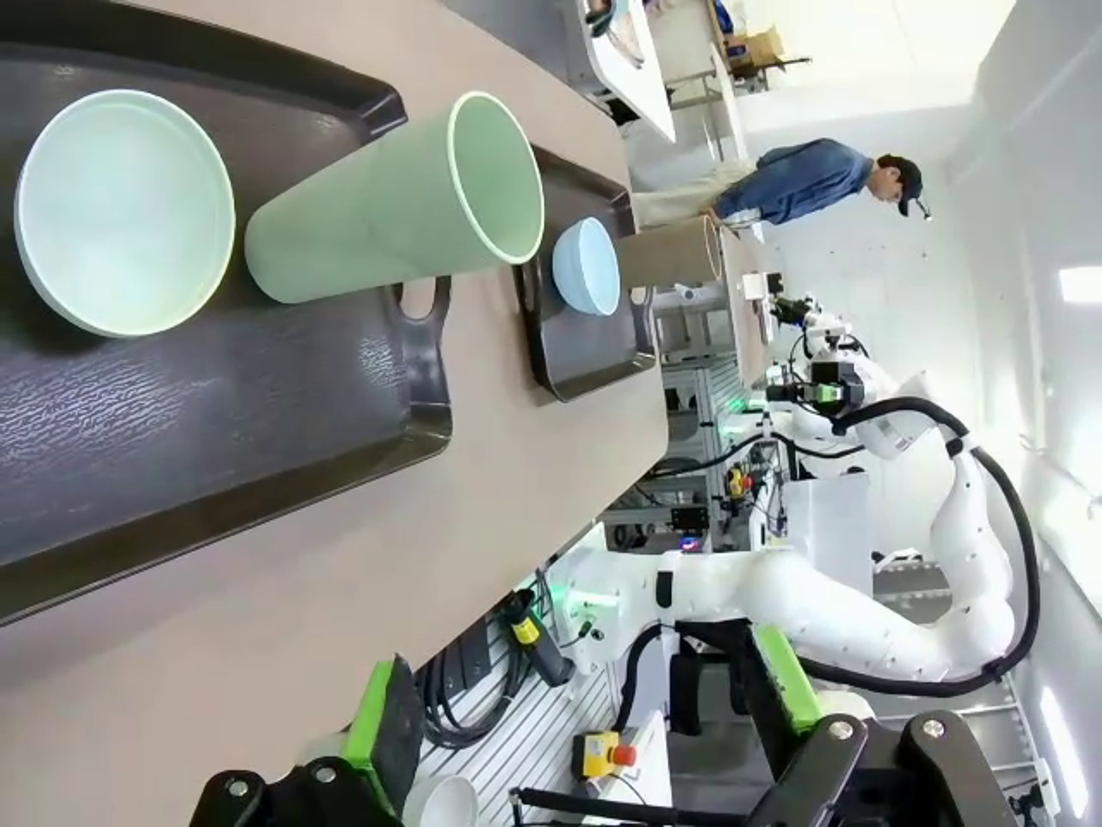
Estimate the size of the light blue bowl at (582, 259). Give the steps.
Physical span ≈ 11.5 cm
Edge pixels: (579, 222), (591, 314)
Span in pixels = √((591 − 579)² + (314 − 222)²) = 93 px
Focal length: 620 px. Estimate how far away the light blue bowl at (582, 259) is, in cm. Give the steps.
Depth = focal length × physical span ÷ span in pixels = 620 × 11.5 ÷ 93 = 76.7 cm
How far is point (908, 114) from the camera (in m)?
4.093
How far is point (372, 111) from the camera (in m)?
0.461
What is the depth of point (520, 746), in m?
0.952
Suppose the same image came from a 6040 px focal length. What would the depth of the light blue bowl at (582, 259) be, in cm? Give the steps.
Depth = focal length × physical span ÷ span in pixels = 6040 × 11.5 ÷ 93 = 746.9 cm
